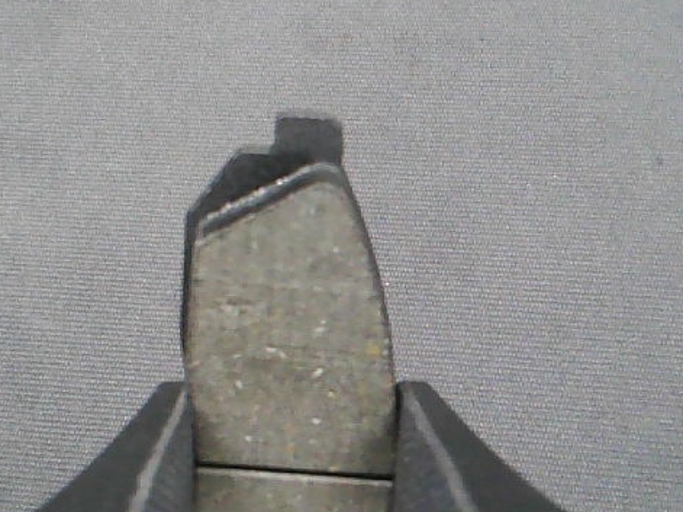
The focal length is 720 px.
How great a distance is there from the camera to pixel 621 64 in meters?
0.350

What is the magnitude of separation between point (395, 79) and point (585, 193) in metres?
0.103

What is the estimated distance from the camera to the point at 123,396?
0.309 meters

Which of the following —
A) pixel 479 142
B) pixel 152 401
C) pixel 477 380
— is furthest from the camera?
pixel 479 142

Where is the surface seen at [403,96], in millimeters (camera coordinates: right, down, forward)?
(30, -77, 348)

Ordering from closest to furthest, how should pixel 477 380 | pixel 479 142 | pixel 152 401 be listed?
pixel 152 401 → pixel 477 380 → pixel 479 142

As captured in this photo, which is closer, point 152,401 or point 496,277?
point 152,401

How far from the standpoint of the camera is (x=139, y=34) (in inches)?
14.26

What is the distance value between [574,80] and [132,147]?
0.699ft

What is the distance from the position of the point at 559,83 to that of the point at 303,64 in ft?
0.400

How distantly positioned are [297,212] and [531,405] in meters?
0.227

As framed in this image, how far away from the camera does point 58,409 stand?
1.010ft

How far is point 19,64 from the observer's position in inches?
14.13

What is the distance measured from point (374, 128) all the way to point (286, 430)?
0.808 feet

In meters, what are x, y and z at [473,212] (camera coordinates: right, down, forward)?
(0.059, -0.020, 0.330)

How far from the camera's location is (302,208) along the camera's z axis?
0.348 ft

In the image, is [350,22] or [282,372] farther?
[350,22]

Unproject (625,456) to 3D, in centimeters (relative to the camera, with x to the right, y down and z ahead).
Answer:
(11.4, 8.1, 29.9)

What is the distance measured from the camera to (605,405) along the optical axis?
305 millimetres

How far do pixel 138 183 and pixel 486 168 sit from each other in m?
0.163

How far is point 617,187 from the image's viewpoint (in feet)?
1.090

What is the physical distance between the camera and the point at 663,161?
0.335 metres

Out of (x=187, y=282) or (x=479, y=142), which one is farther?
(x=479, y=142)
